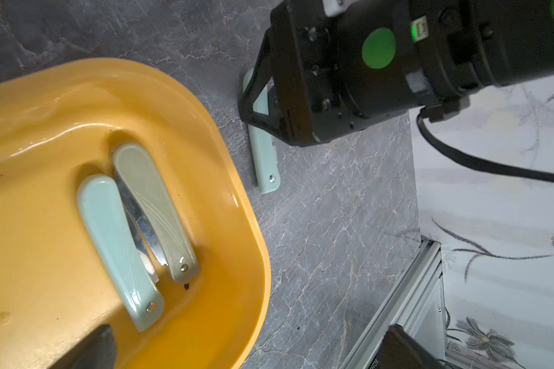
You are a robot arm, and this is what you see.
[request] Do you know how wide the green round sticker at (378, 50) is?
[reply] 1.3 centimeters.
